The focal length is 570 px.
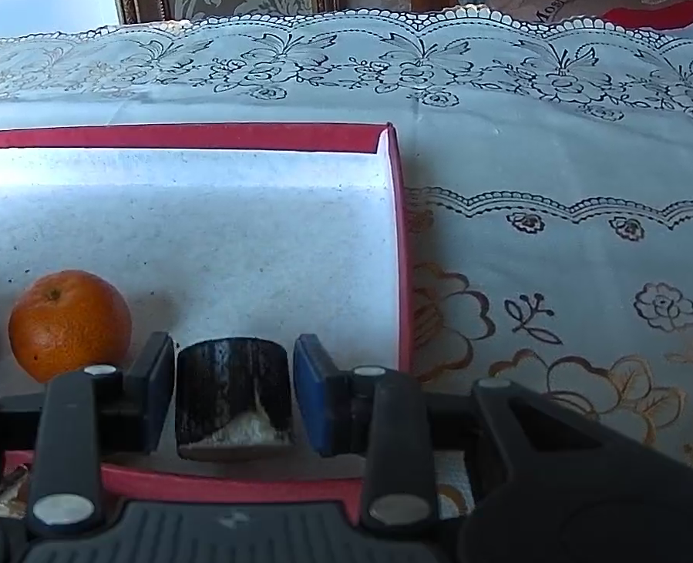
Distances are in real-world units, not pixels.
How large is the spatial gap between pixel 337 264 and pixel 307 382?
0.422ft

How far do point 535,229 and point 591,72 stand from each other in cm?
25.9

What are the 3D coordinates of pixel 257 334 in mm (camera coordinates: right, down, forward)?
(-32, 20, 208)

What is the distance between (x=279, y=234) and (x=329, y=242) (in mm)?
23

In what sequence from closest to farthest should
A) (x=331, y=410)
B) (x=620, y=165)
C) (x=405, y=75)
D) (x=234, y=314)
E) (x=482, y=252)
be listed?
1. (x=331, y=410)
2. (x=234, y=314)
3. (x=482, y=252)
4. (x=620, y=165)
5. (x=405, y=75)

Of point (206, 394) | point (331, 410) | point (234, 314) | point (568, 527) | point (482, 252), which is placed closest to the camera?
point (568, 527)

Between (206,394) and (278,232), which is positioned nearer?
(206,394)

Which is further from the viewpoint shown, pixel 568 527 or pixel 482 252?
pixel 482 252

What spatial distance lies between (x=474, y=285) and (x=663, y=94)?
29.4 cm

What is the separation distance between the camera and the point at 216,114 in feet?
1.180

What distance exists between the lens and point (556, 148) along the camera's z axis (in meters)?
0.317

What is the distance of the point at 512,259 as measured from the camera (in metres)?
0.241

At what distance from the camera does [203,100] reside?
1.233ft

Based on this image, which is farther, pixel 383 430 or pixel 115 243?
pixel 115 243

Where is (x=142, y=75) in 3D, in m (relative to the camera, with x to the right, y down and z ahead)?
(-0.168, -0.172, 0.436)

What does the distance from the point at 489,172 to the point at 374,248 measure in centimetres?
9.1

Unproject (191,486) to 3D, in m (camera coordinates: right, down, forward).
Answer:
(-0.033, 0.048, 0.122)

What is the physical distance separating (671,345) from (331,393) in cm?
16.2

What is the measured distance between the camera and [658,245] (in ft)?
0.802

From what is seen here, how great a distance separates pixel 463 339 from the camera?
0.207 m

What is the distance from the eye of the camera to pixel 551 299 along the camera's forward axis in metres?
0.221

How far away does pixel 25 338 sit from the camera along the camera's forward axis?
0.167 meters

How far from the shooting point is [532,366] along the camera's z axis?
196 mm
